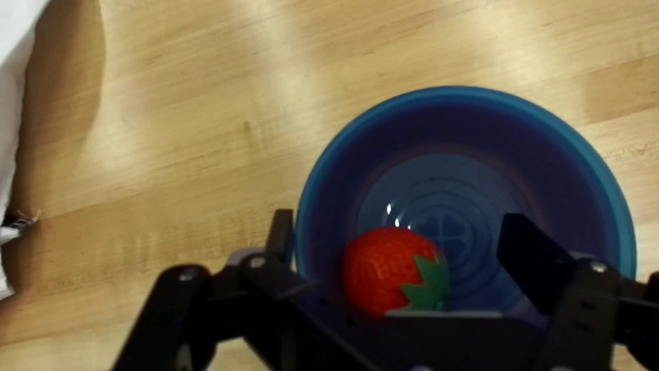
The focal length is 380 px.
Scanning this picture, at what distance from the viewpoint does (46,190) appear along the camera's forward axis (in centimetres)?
26.4

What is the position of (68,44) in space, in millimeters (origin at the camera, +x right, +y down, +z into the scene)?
(-189, -102, 273)

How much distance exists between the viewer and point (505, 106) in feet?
0.46

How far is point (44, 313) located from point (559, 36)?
356mm

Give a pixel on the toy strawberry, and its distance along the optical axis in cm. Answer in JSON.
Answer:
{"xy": [381, 270], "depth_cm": 15.4}

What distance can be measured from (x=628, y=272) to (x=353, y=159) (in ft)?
0.34

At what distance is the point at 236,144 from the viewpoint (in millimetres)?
234

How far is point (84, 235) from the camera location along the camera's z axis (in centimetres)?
25.2

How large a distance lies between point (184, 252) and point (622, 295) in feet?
0.70

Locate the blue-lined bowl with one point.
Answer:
[579, 180]

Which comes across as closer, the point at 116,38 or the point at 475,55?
the point at 475,55

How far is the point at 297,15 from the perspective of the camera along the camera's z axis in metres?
0.23

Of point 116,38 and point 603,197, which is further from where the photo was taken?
point 116,38

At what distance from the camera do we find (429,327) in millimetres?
90

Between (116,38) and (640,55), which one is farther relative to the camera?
(116,38)

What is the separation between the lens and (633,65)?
0.19 meters

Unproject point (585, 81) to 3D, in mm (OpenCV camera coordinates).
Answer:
(130, -53, 192)

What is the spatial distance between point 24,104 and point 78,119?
0.05 meters

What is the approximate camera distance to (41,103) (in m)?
0.27
